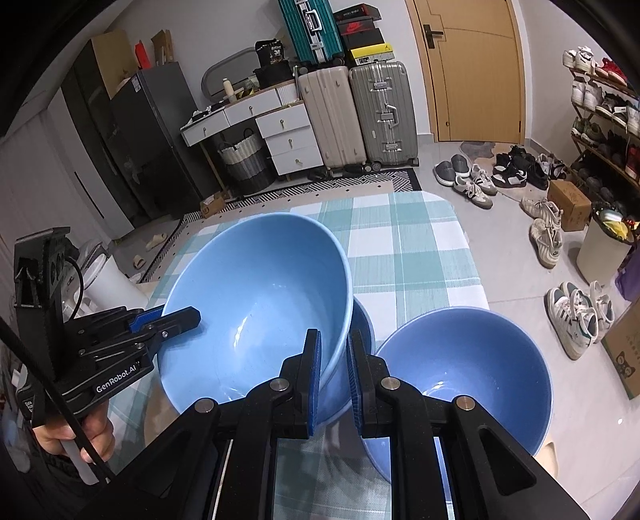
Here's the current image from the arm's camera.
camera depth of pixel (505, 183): 109 centimeters.
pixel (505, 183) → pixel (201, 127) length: 207 centimeters.
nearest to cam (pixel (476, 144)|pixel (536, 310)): Pixel (536, 310).
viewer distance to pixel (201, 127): 136 centimeters.
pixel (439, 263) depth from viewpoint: 34 centimeters.
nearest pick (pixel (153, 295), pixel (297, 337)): Pixel (297, 337).
